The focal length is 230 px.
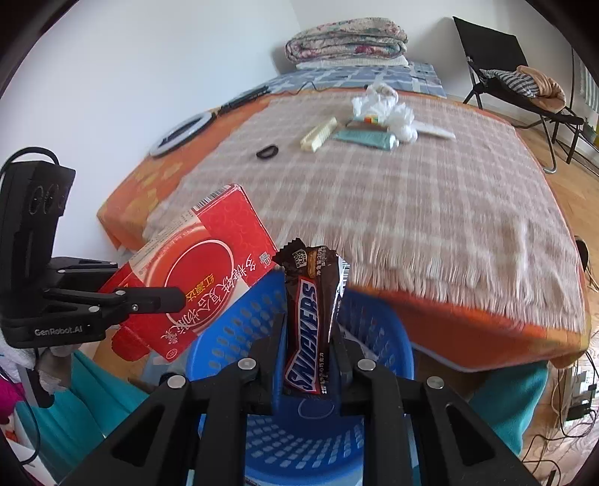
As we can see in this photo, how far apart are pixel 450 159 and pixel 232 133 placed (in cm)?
45.8

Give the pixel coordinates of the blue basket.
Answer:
(378, 333)

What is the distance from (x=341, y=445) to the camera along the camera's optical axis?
22.0 cm

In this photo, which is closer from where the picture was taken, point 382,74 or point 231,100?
point 382,74

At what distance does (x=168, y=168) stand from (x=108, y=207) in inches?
10.78

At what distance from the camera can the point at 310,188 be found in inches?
10.85

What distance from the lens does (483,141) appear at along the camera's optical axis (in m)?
0.282

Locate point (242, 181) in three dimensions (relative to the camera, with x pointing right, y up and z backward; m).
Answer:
(-0.089, 0.117, -0.321)

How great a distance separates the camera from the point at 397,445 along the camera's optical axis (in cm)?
4.2

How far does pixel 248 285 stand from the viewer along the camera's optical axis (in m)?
0.181

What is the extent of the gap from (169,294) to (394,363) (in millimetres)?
222

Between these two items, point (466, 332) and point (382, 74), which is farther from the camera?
point (382, 74)

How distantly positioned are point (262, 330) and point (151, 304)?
242 mm

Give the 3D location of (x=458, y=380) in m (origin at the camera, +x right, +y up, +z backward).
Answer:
(0.317, -0.243, -0.336)

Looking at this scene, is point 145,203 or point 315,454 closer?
point 315,454

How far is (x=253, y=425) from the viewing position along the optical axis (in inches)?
10.55

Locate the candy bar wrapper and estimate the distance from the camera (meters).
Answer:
(308,329), 0.098 meters

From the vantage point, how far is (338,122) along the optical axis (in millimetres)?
379

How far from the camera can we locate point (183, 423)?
50 mm
